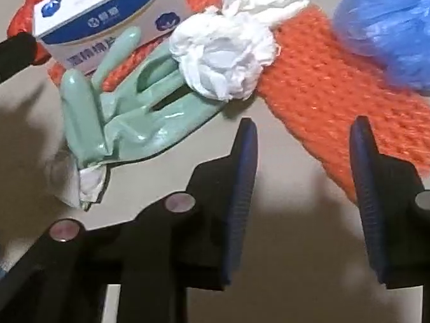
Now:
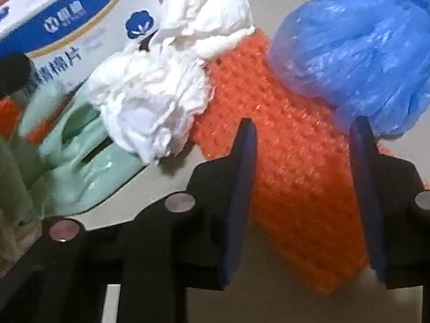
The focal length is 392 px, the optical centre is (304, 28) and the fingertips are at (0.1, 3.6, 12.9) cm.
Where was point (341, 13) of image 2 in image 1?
out of view
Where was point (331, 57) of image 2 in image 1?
[385, 25]
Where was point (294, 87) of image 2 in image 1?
[353, 48]
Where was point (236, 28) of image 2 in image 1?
[290, 2]
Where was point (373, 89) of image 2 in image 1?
[418, 49]
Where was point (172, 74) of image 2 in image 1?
[247, 30]
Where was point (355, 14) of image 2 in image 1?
out of view
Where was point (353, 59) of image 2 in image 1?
[402, 26]
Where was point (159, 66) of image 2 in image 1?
[236, 23]
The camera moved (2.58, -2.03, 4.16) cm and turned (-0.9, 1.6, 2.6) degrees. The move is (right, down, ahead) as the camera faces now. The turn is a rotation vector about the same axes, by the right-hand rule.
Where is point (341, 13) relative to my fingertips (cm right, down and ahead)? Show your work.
In image 1: out of view, so can't triangulate
Depth: about 18.4 cm
Right of the camera = (x - centre x) * depth / focal length = (341 - 304) * 18.4 / 392 = 1.7 cm
Down from the camera = (y - centre y) * depth / focal length = (13 - 28) * 18.4 / 392 = -0.7 cm
From the fingertips = (right, down, depth) - fingertips = (1.7, -0.7, 18.4) - (0.1, 3.6, 12.9) = (1.6, -4.3, 5.5) cm
Between the fingers? no
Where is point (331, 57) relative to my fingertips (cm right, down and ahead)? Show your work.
In image 1: (385, 25)
Lens distortion: small
Corrected for the turn = (385, 25) rotated by (0.9, -1.6, -2.6) degrees = (373, 15)
Disparity in x = 373 - 331 = 42 px
Pixels from centre = 373 - 304 = 69 px
Depth = (focal length * move right - pixels from centre * move ahead) / disparity = (392 * 2.58 - 69 * 4.16) / 42 = (1011.36 - 287.04) / 42 = 724.32 / 42 = 17.2 cm
Right of the camera = (x - centre x) * depth / focal length = (331 - 304) * 17.2 / 392 = 1.2 cm
Down from the camera = (y - centre y) * depth / focal length = (57 - 28) * 17.2 / 392 = 1.3 cm
From the fingertips = (right, down, depth) - fingertips = (1.2, 1.3, 17.2) - (0.1, 3.6, 12.9) = (1.1, -2.3, 4.3) cm
Between the fingers? no
